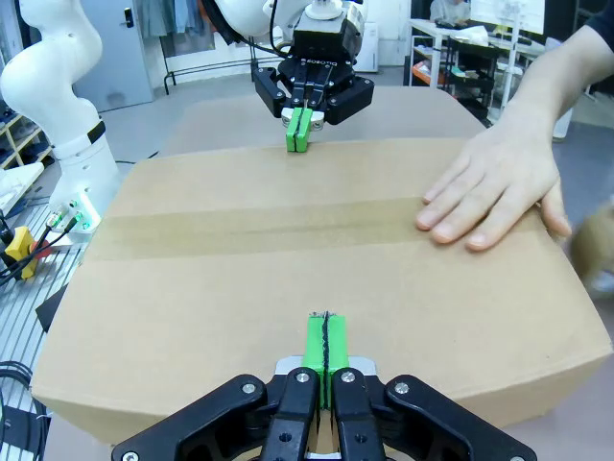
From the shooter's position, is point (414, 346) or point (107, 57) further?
point (107, 57)

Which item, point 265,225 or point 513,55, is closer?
point 265,225

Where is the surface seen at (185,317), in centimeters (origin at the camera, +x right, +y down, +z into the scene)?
(-6.5, 4.1, 17.5)

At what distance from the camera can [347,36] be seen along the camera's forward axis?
0.321 meters

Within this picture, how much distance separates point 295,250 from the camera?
8.39 inches

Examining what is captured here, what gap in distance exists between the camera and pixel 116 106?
11.034 feet

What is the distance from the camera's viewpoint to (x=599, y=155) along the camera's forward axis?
2.259m

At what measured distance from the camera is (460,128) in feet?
1.858

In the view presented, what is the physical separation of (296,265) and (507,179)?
0.159 metres

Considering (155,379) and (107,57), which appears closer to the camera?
(155,379)

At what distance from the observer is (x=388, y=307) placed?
175mm

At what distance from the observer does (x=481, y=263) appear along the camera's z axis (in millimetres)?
190

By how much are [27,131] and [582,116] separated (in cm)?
572.9

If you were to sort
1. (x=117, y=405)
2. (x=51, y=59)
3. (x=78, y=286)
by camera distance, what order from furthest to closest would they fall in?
(x=51, y=59) > (x=78, y=286) > (x=117, y=405)

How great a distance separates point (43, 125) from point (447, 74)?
2.688 m

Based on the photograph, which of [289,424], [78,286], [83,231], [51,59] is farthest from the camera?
[83,231]

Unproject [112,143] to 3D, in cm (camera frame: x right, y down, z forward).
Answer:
(-171.2, -84.4, 265.4)

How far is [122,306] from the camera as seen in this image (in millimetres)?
186

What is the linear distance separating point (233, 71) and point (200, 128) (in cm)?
364.4

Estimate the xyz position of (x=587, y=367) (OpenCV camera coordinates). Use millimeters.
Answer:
(151, 69, 134)

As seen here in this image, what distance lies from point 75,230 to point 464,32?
110.27 inches

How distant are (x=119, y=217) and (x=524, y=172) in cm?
31.1

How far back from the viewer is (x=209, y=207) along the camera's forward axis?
251 millimetres
